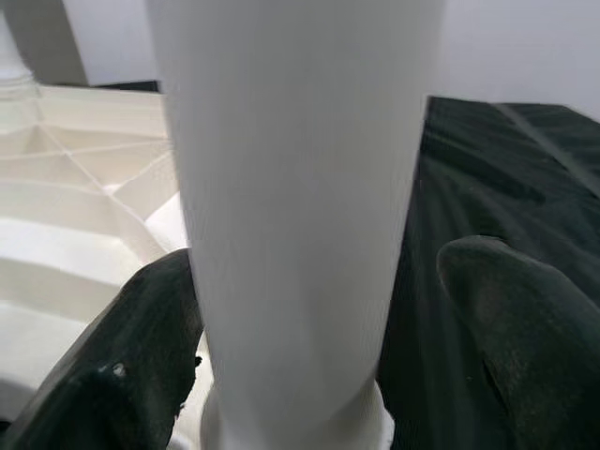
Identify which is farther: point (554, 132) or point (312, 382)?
point (554, 132)

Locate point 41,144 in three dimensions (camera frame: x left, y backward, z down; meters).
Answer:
(0.241, -0.353, -0.069)

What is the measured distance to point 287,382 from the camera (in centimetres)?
6.4

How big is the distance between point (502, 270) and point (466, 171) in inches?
11.31

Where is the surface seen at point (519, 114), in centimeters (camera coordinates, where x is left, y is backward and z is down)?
(-27.1, -46.5, -12.7)

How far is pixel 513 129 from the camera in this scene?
42.3cm

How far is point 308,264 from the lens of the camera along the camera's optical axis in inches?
2.10

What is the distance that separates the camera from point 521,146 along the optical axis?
0.385 meters

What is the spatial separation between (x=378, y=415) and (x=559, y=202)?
283 millimetres

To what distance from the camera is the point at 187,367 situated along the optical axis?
71 mm

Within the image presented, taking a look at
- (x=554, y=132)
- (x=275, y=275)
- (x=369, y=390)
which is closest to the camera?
(x=275, y=275)

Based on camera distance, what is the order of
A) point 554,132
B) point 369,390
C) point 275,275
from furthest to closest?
point 554,132, point 369,390, point 275,275

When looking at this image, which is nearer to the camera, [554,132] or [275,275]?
[275,275]

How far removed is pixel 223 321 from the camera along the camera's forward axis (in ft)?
0.206

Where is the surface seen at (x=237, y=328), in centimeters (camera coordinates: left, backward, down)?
(1.0, -6.1, 1.8)

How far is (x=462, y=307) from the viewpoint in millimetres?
87

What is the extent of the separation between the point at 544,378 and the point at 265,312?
0.047 metres

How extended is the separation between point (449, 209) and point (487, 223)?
0.094 ft

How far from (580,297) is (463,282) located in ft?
0.076

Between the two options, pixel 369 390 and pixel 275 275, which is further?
pixel 369 390

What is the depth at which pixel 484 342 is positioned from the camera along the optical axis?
7.6 centimetres

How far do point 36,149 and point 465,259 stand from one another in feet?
1.280

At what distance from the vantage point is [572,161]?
35.4cm
